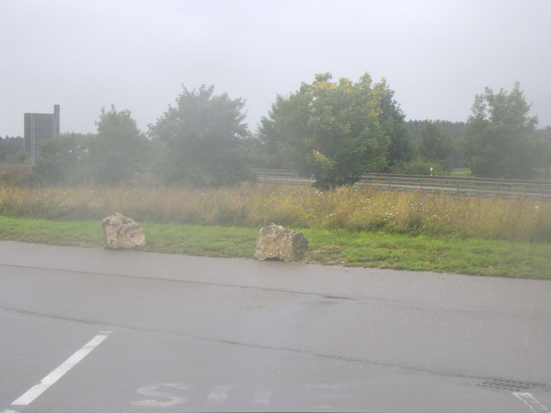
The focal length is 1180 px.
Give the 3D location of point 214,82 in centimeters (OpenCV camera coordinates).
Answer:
(-405, -809, 7752)

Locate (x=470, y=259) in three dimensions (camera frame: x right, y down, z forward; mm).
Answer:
(3038, 824, 18426)

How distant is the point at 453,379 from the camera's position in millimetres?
9505

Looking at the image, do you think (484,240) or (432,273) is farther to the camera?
(484,240)

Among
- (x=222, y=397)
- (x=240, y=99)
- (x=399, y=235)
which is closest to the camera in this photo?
(x=222, y=397)

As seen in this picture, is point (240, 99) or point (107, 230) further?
point (240, 99)

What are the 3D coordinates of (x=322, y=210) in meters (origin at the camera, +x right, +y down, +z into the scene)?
(1.10, 0.08, 27.97)

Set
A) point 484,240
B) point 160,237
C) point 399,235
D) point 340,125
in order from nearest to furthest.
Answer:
point 484,240 < point 399,235 < point 160,237 < point 340,125

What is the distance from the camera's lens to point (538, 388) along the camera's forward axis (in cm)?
900

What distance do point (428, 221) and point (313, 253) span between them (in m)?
2.84

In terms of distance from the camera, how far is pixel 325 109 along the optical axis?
5518 cm

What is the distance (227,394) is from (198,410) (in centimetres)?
52

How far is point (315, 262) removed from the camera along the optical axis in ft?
64.0

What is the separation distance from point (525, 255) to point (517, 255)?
187 millimetres

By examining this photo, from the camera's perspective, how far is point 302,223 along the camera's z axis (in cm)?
2362

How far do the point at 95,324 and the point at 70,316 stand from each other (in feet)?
2.50

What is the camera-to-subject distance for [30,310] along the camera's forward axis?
46.4 feet

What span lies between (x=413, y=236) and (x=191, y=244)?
14.3 ft

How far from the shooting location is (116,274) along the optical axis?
18237 mm

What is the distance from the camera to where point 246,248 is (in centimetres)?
2138

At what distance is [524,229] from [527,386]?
11271 mm

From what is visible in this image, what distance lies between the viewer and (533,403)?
8365 millimetres
